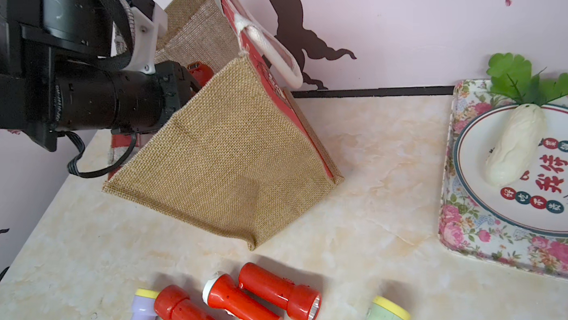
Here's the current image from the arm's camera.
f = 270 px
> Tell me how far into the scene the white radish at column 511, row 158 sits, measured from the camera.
36.2 centimeters
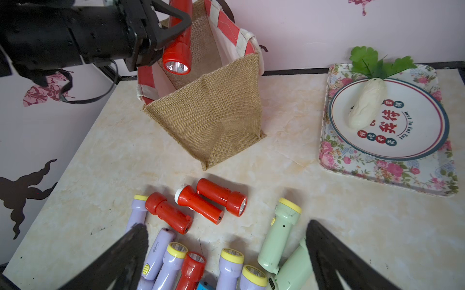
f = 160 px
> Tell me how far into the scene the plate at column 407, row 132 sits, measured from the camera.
34.6 centimeters
